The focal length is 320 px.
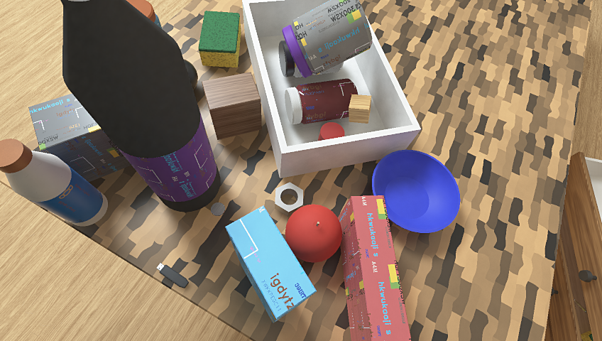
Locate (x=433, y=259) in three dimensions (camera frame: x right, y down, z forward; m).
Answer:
(0.183, 0.123, 0.440)

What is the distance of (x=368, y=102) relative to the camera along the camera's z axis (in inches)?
17.81

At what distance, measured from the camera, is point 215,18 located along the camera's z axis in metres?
0.556

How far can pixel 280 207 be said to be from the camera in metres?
0.433

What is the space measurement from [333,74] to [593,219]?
734 millimetres

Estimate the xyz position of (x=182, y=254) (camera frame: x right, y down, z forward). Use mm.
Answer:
(-154, 109, 413)

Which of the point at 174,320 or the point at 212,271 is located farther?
the point at 174,320

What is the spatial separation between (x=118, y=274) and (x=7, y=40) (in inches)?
44.62

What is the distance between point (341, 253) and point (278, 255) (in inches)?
7.82

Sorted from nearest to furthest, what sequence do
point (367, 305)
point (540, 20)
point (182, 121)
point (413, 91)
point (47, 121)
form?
point (182, 121) < point (367, 305) < point (47, 121) < point (413, 91) < point (540, 20)

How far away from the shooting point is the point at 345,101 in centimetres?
48.1

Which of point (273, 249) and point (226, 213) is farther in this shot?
point (226, 213)

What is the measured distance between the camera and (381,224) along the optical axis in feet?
1.192

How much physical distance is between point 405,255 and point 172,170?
32.1cm

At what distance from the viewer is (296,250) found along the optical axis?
1.256 feet

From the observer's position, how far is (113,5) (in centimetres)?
20.2

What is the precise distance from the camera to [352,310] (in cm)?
37.8
